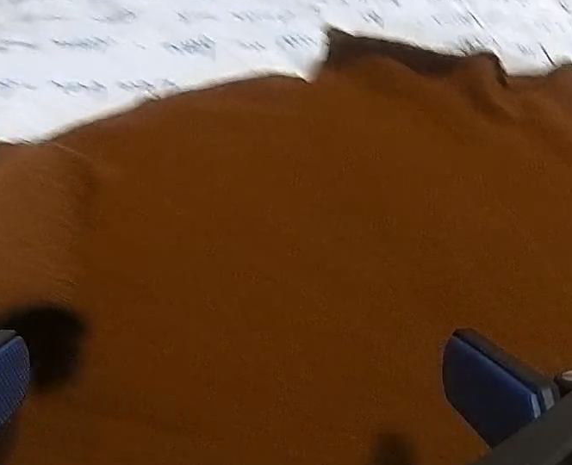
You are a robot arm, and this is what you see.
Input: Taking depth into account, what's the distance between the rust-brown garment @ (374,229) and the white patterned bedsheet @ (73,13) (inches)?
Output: My estimate is 14.1 inches.
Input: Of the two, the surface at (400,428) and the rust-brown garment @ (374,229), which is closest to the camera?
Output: The surface at (400,428) is closer to the camera.
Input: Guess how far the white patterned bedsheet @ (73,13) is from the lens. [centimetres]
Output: Roughly 48.4 centimetres.
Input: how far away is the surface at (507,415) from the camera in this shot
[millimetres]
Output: The depth is 110 millimetres.
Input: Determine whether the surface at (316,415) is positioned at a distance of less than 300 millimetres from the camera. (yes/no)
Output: yes
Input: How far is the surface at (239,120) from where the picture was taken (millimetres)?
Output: The surface at (239,120) sits about 326 millimetres away.
